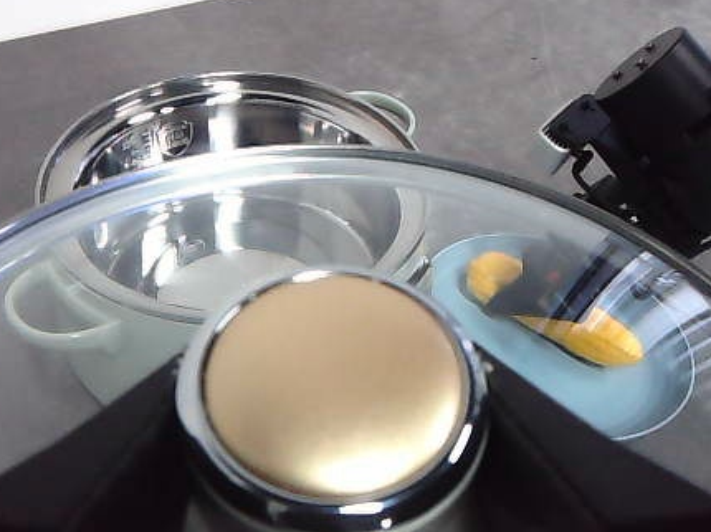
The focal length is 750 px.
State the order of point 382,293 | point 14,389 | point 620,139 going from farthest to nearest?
1. point 620,139
2. point 14,389
3. point 382,293

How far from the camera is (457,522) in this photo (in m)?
0.10

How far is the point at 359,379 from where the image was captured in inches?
3.88

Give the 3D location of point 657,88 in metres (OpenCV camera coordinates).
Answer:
(0.166, -0.098, 0.414)

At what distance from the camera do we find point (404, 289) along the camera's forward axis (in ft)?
0.36

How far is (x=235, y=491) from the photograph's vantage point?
0.09 m

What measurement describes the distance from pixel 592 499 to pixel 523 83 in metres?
0.77

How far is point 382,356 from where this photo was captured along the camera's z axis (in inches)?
3.99

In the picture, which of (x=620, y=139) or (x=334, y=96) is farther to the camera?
(x=334, y=96)

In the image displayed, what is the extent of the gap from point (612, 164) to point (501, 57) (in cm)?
42.8

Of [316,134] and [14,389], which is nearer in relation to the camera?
[14,389]

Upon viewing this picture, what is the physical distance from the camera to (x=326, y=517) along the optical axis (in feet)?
0.28

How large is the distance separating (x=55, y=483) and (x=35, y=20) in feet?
2.78

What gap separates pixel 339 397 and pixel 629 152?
1.292ft

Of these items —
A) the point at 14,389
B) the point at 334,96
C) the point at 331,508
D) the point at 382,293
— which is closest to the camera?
the point at 331,508

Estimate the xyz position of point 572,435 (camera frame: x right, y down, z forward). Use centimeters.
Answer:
(2.7, 2.1, 9.8)

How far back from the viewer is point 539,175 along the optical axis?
27.46 inches

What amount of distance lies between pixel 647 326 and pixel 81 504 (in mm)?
142

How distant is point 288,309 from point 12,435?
0.323 ft

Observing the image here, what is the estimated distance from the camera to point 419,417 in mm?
95

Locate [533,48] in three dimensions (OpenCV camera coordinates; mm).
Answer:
(205, -251, 860)

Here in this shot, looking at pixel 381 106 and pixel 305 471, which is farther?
pixel 381 106

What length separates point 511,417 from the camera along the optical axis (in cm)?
10.4
